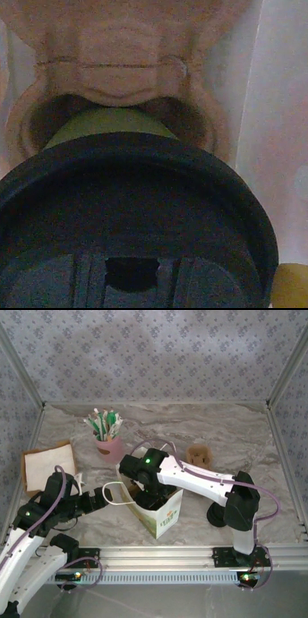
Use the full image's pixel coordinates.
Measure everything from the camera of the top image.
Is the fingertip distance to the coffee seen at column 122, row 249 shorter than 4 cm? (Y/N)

Y

